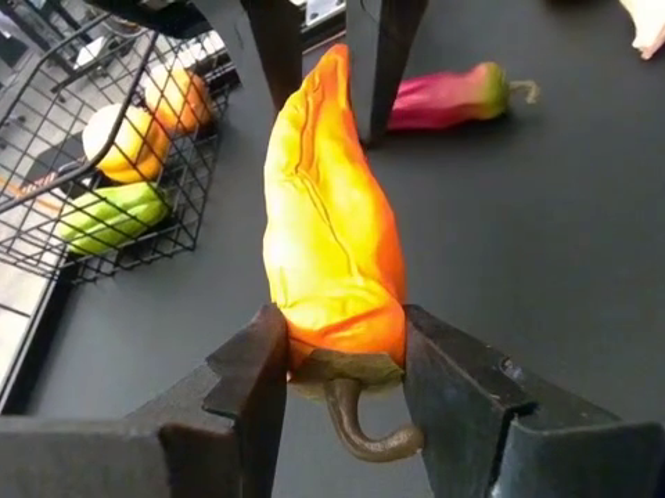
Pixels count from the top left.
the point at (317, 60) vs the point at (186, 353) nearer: the point at (186, 353)
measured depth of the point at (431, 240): 278 mm
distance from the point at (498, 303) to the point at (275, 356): 184 mm
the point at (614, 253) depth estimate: 225 mm
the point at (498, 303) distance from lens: 237 mm
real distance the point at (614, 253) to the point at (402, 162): 148 mm
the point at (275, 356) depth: 81 mm
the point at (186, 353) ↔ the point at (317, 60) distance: 316 mm
